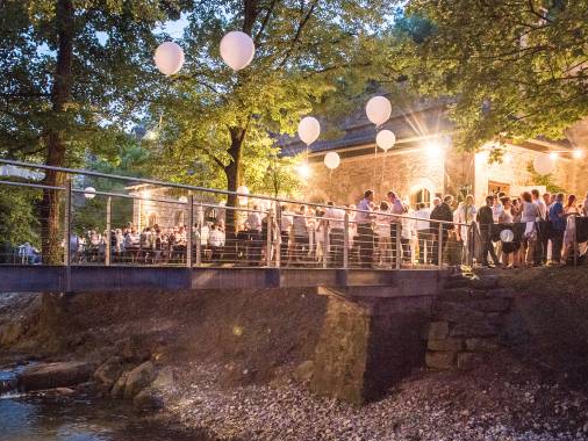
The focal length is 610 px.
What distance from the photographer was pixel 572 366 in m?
11.1

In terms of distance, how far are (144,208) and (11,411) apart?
59.4ft

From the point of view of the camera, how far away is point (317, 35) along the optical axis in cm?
1663

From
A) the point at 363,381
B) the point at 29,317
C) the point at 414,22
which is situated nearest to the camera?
the point at 363,381

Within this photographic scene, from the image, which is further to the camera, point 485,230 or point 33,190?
point 33,190

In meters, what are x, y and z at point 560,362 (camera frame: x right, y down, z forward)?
(4.94, 2.64, 11.24)

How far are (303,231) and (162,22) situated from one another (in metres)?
5.48

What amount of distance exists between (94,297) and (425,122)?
43.2ft

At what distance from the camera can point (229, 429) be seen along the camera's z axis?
39.3ft

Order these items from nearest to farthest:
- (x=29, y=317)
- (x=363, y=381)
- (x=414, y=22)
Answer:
(x=363, y=381), (x=29, y=317), (x=414, y=22)

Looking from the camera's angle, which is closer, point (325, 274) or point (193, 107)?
point (325, 274)

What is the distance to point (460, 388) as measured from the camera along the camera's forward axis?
11613 millimetres

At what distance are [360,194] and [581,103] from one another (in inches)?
517

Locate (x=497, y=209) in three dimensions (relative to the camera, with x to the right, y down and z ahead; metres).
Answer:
(5.06, -0.27, 15.10)

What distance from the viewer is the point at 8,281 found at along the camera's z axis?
23.4ft

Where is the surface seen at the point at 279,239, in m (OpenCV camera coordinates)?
(-0.23, 0.31, 9.98)

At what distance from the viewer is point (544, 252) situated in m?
14.7

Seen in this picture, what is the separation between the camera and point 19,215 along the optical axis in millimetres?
17638

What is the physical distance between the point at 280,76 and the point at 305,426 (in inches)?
344

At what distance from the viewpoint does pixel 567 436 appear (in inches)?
383

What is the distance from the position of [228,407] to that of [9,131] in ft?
32.3

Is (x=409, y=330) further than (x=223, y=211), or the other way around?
(x=223, y=211)

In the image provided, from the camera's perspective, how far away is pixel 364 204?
13953 mm
